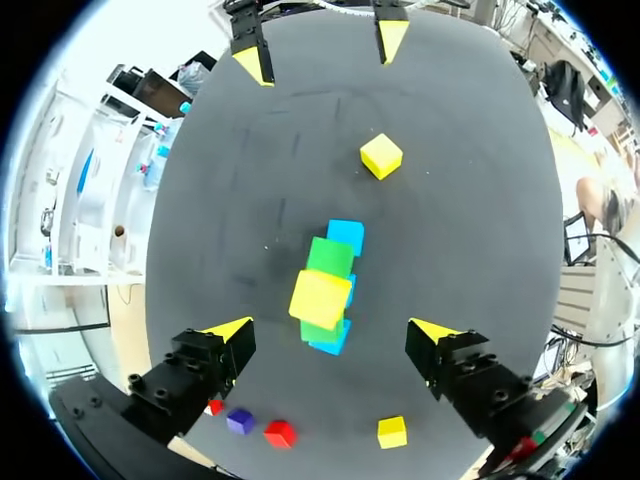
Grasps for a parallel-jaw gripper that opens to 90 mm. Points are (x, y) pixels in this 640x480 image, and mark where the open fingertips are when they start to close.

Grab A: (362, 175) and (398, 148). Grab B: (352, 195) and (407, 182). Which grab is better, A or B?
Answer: A

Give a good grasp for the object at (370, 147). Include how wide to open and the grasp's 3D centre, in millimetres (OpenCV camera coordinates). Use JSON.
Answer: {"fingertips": [[340, 157], [421, 167]], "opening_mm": 88, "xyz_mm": [54, -87, 206]}

